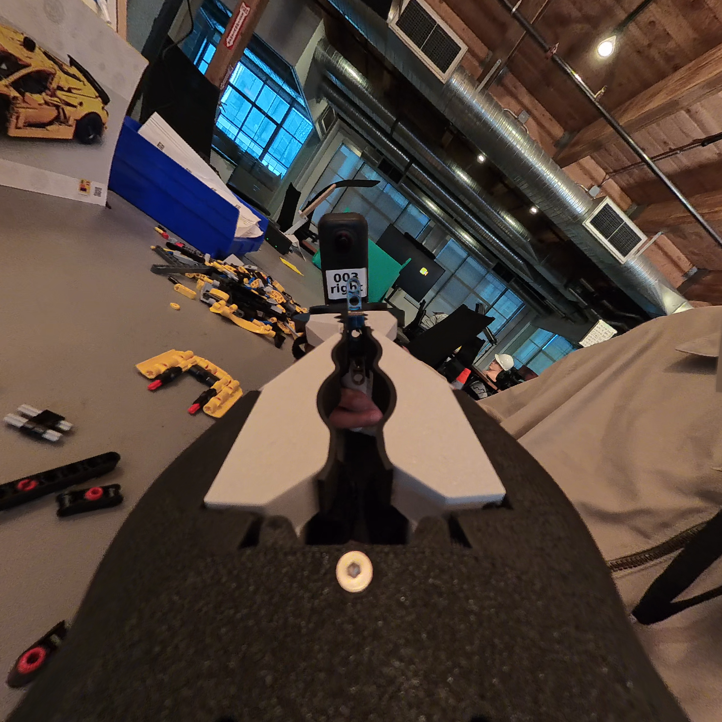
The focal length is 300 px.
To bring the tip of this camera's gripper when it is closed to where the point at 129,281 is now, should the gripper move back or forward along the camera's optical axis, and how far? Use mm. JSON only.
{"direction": "forward", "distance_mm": 164}

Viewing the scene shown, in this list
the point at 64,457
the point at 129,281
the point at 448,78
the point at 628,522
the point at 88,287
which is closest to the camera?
the point at 64,457

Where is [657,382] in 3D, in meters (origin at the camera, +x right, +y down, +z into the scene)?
(0.275, 0.020, 0.280)

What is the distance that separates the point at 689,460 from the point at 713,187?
447.3 centimetres

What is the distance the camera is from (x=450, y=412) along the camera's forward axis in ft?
0.286

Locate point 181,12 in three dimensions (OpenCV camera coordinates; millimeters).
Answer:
(-1540, -2986, 2599)

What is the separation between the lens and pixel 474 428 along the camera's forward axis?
3.22 inches

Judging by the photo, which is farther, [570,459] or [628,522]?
[570,459]

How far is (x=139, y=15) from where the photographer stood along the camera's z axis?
3693 millimetres

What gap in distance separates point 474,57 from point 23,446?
4.764 m

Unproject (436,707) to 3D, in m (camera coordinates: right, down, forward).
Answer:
(0.009, 0.043, 0.037)

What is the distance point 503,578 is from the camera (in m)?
0.049

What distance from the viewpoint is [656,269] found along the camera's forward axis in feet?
11.265

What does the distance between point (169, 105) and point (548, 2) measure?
10.807 ft

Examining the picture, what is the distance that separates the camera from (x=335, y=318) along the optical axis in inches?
8.26

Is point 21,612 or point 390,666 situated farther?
point 21,612

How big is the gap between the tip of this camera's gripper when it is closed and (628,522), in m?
0.253

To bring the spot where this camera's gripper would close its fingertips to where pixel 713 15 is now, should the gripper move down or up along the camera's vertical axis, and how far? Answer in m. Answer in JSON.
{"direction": "up", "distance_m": 2.230}

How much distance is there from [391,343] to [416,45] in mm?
3923

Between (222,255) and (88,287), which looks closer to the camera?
(88,287)

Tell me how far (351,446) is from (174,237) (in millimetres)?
474

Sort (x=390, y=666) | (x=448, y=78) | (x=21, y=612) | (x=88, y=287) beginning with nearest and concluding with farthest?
(x=390, y=666) < (x=21, y=612) < (x=88, y=287) < (x=448, y=78)

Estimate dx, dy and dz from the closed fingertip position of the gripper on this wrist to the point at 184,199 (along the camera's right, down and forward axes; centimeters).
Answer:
(-29.5, -25.5, 35.2)

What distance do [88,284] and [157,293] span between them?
0.220 feet

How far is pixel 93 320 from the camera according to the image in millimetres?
239

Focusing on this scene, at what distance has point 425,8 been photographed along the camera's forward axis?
265.8cm

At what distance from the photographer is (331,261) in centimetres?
28.4
